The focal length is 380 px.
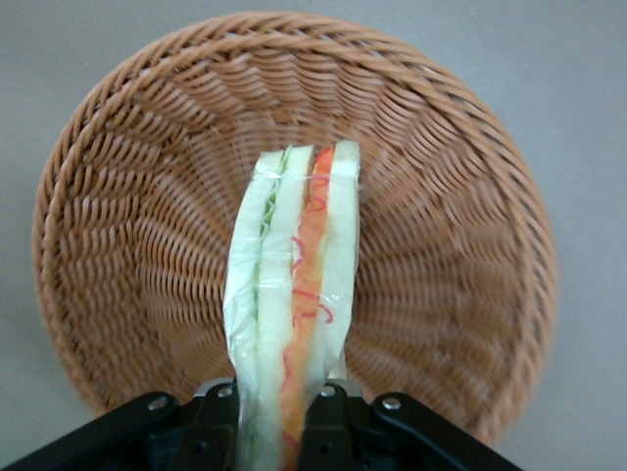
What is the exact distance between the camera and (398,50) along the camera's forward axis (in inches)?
6.78

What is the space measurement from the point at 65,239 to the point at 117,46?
13.0 cm

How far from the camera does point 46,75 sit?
260mm

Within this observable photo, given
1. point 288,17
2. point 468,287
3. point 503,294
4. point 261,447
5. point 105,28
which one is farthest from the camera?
point 105,28

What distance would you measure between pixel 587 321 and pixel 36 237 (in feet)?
1.11

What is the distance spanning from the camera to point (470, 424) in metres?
0.21

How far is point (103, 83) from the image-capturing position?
0.19 m

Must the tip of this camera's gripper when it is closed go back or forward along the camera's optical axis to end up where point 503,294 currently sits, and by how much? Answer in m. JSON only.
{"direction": "forward", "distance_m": 0.040}

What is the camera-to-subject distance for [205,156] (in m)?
0.24

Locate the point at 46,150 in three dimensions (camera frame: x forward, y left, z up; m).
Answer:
(0.273, 0.195, 0.065)

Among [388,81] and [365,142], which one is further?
[365,142]

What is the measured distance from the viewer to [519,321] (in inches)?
7.68

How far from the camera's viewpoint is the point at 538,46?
208mm

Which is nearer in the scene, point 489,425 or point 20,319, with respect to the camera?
point 489,425

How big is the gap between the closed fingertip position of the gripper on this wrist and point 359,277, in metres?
0.10

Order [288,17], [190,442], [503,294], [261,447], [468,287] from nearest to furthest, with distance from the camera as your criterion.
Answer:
[190,442] < [261,447] < [288,17] < [503,294] < [468,287]

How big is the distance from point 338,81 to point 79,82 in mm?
184

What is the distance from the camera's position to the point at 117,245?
0.26 m

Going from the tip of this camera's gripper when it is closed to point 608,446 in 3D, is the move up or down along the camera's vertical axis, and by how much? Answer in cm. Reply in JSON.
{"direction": "down", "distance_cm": 8.6}

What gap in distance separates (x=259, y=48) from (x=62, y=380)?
1.034ft

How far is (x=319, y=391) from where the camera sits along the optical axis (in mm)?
119

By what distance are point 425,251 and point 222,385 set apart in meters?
0.15

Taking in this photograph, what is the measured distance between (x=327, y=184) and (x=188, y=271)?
154 mm

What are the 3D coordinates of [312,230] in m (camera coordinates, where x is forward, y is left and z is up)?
(0.138, 0.001, 0.004)

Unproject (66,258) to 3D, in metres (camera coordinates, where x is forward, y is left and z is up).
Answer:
(0.232, 0.153, -0.011)

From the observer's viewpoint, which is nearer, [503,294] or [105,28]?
[503,294]

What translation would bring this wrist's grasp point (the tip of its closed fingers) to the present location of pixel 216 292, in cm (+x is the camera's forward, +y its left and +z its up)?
(9.9, 5.7, 1.6)
